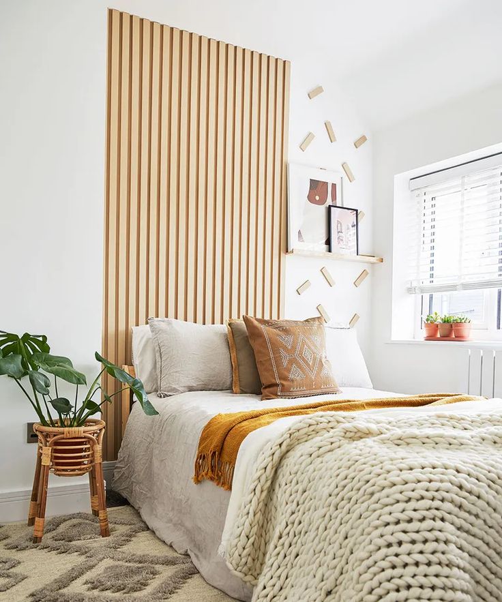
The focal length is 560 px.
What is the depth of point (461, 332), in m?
3.387
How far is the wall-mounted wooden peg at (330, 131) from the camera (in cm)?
376.0
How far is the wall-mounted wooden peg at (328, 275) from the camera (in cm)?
370.1
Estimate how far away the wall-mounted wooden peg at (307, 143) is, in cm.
365.6
